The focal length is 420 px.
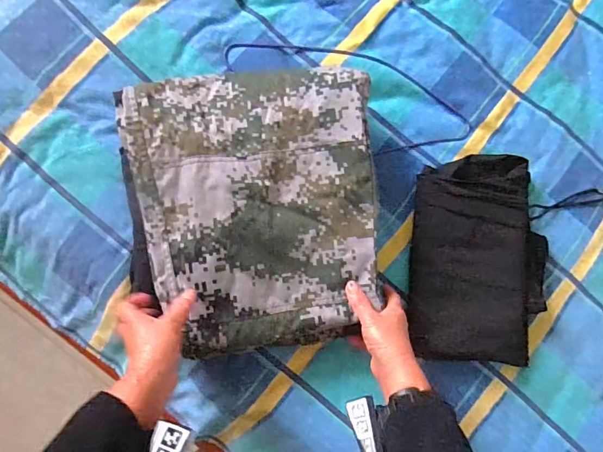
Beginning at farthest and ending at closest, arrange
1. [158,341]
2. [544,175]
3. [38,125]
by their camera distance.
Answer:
[544,175] > [38,125] > [158,341]

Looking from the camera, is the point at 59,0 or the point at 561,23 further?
the point at 561,23

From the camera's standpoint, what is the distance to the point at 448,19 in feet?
2.20

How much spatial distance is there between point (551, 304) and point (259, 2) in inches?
25.05

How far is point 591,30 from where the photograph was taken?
0.70 meters

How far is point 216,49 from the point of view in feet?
2.01

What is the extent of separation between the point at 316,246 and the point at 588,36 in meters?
0.60

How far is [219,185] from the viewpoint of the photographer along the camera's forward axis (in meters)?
0.51

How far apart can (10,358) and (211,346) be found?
86.4cm

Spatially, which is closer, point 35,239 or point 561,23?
point 35,239

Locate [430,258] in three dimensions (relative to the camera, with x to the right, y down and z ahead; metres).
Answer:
(0.191, 0.048, 0.618)

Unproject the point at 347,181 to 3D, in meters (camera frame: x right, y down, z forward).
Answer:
(0.059, -0.056, 0.532)

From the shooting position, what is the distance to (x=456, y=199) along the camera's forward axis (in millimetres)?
604

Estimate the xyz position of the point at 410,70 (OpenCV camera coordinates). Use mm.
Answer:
(168, -240, 647)

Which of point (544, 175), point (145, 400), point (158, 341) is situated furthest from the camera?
point (544, 175)

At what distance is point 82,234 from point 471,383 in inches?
23.17

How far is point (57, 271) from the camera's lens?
1.910 ft

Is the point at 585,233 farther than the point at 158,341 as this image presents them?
Yes

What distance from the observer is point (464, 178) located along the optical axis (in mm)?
612

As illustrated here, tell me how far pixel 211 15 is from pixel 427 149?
380mm

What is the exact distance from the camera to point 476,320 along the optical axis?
614 millimetres

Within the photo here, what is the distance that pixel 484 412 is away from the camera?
607 millimetres

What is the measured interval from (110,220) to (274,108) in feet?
0.88
